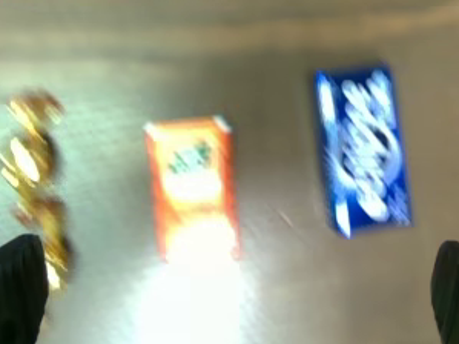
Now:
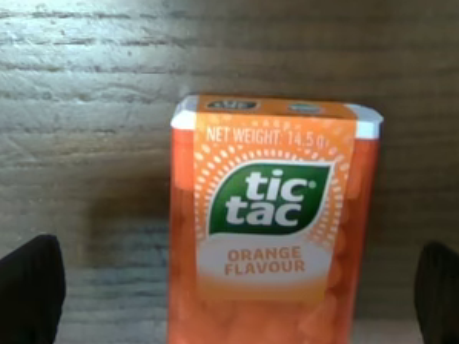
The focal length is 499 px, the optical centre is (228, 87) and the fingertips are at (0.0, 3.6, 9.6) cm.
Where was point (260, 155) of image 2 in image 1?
[183, 142]
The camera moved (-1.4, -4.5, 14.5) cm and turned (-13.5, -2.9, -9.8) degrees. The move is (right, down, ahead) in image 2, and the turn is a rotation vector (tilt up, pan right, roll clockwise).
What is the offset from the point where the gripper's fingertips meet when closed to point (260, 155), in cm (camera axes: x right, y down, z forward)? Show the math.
Match in image 1: (183, 142)
Lens distortion: small
With the camera's turn undone = (183, 142) rotated by (13.5, 2.9, 9.8) degrees = (210, 18)
Parallax in y = 18 - 155 = -137 px
Pixels from centre = 18 - 87 = -69 px
Depth = (focal length * move down - pixels from centre * move ahead) / parallax = (499 * (-4.5) - (-69) * 14.5) / (-137) = (-2245.5 - (-1000.5)) / (-137) = -1245 / (-137) = 9.1 cm
Right of the camera = (x - centre x) * depth / focal length = (260 - 228) * 9.1 / 499 = 0.6 cm
Down from the camera = (y - centre y) * depth / focal length = (155 - 87) * 9.1 / 499 = 1.2 cm
From the fingertips = (right, down, depth) - fingertips = (0.6, 1.2, 9.1) - (0.0, 3.6, 9.6) = (0.6, -2.4, -0.5) cm
Would the fingertips close on that exact spot? no
